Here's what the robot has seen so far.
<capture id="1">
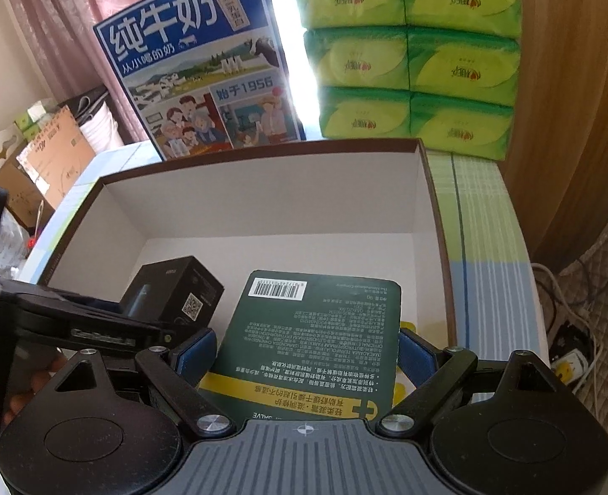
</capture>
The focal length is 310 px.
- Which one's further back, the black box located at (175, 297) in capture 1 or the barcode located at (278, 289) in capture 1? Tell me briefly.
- The black box is the more distant one.
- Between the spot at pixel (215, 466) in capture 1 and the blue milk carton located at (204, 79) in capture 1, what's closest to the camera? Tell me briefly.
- The spot at pixel (215, 466) in capture 1 is nearer the lens.
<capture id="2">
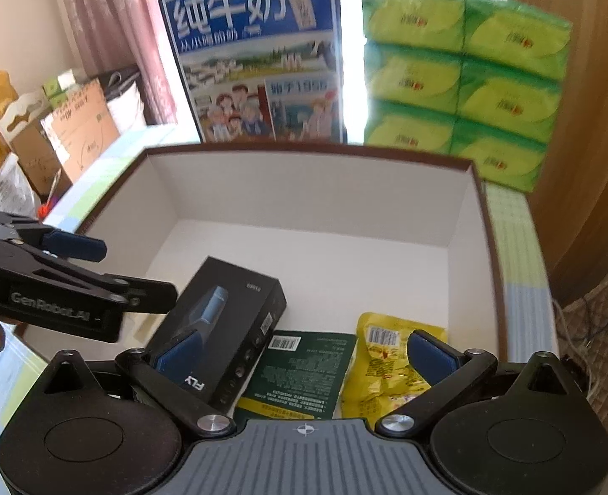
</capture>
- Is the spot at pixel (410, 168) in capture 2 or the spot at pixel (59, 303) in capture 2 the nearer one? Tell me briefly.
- Should be the spot at pixel (59, 303) in capture 2.
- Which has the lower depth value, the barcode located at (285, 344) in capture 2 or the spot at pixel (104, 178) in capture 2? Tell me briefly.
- The barcode located at (285, 344) in capture 2 is nearer the lens.
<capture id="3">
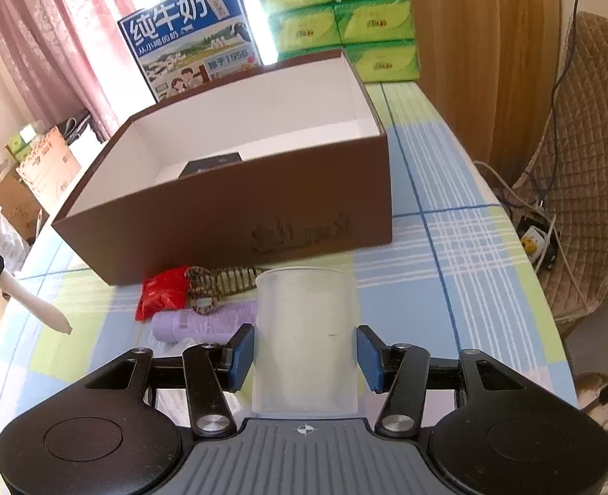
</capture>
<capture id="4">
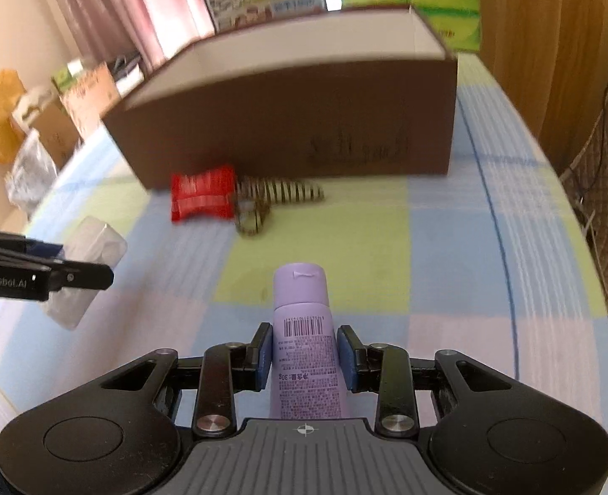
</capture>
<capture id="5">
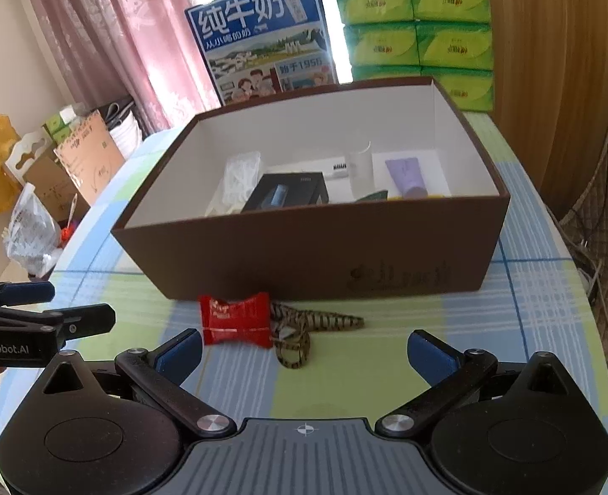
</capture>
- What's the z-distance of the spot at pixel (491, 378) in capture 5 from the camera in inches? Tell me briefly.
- That's 2.9 inches.
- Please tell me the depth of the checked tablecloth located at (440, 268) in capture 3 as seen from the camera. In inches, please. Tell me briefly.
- 10.5 inches.
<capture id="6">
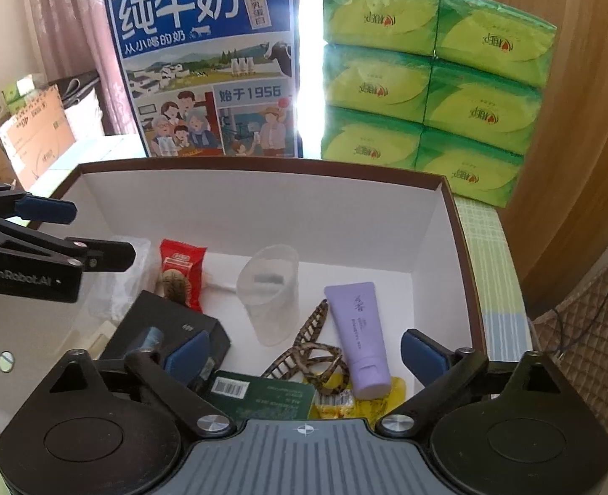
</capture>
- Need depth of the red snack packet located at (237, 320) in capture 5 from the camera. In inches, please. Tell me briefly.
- The depth is 11.2 inches.
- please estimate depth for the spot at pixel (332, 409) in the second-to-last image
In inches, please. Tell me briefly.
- Somewhere near 9.2 inches.
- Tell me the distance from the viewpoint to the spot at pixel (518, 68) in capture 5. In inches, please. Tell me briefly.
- I'd estimate 19.3 inches.
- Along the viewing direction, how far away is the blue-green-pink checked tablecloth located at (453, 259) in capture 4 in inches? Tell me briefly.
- Somewhere near 8.7 inches.
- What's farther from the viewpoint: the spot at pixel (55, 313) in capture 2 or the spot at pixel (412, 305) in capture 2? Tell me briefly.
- The spot at pixel (412, 305) in capture 2 is the farther one.
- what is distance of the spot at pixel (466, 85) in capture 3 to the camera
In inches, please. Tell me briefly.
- 24.5 inches from the camera.
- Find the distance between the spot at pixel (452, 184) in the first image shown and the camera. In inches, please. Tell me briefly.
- Looks like 13.8 inches.
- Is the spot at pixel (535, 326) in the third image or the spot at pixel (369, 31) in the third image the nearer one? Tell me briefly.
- The spot at pixel (535, 326) in the third image is closer to the camera.
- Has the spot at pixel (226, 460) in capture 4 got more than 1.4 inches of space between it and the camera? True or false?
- true
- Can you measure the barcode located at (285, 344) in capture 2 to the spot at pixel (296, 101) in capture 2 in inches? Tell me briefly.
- approx 12.6 inches
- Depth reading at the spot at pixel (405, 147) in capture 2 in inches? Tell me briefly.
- Estimated at 16.7 inches.
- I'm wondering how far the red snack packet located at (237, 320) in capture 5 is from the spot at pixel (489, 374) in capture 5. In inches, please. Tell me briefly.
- It comes to 9.6 inches.
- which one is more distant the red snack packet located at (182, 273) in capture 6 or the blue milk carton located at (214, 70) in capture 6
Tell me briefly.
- the blue milk carton
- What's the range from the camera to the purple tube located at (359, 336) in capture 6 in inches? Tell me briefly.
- Roughly 9.3 inches from the viewpoint.
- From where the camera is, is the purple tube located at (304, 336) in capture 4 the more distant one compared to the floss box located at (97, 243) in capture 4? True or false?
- false
